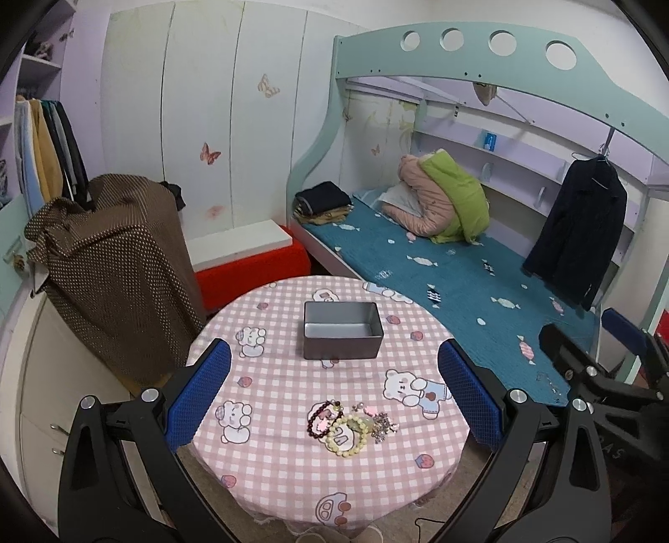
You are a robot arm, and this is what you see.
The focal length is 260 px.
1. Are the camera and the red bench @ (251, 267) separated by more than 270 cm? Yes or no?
No
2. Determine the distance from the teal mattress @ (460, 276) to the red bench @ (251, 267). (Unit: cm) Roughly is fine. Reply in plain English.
It comes to 111 cm.
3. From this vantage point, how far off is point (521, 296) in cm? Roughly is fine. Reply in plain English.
111 cm.
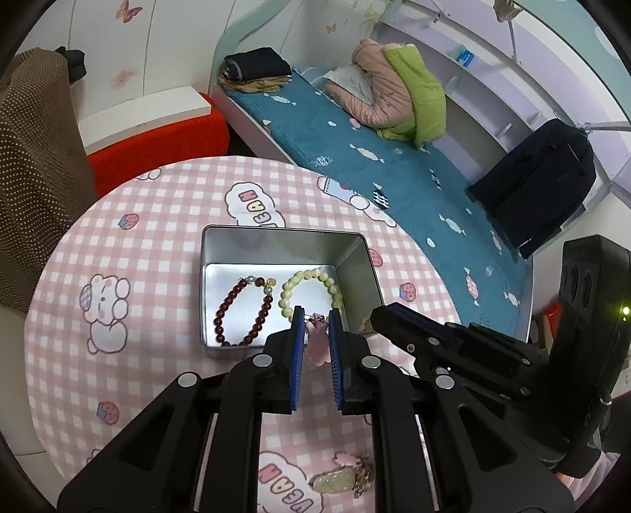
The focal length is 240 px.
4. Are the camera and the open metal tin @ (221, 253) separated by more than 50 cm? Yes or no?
No
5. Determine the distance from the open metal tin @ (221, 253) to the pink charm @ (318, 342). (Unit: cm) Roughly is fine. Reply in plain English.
It comes to 13 cm.
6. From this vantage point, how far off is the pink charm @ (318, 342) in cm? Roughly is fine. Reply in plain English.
12 cm.
